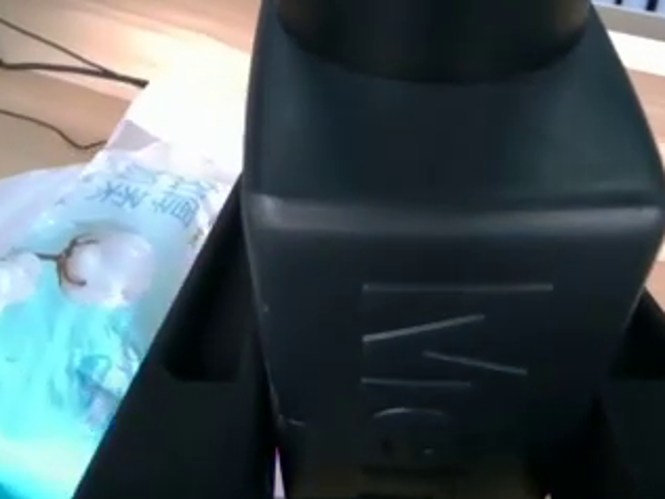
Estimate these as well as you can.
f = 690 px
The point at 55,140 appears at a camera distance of 24 in.
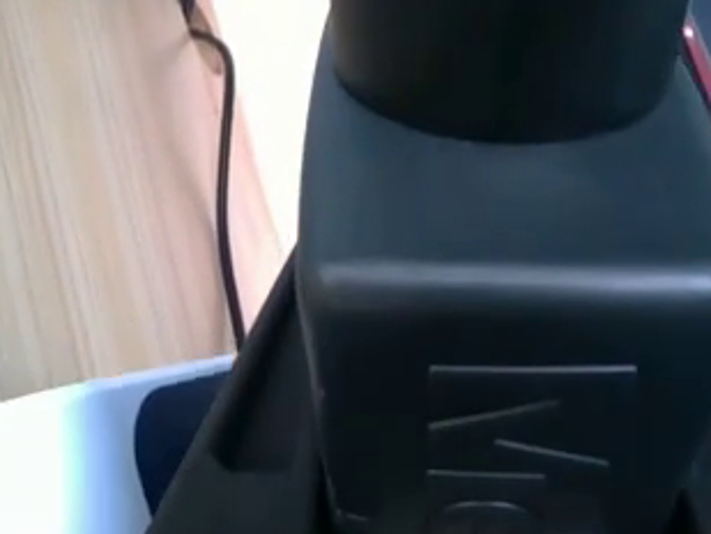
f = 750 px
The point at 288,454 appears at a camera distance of 3 in.
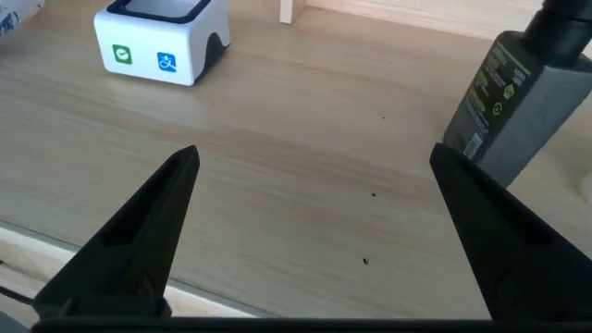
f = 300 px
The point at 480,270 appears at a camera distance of 3 in.
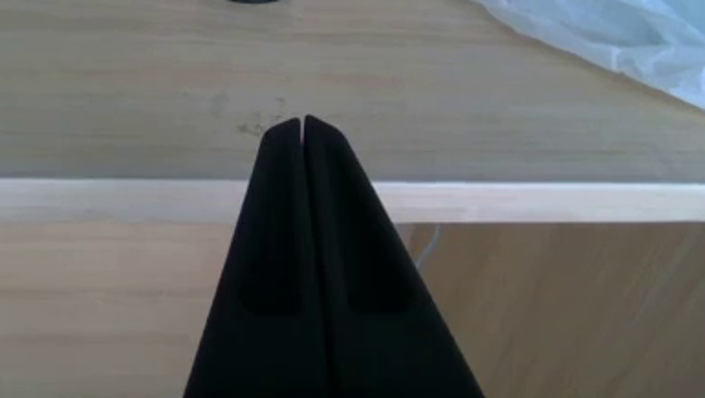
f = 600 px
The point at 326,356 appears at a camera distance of 3 in.
